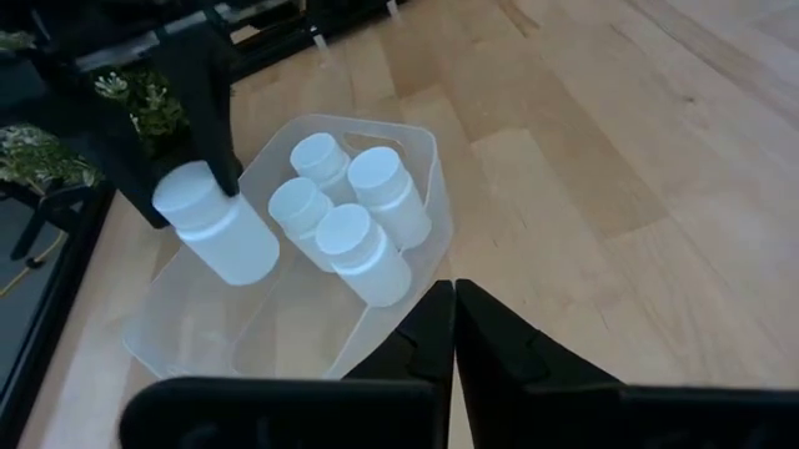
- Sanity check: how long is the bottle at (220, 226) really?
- 7.5 centimetres
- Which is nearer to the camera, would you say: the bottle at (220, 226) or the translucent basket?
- The bottle
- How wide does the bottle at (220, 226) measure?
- 3.9 centimetres
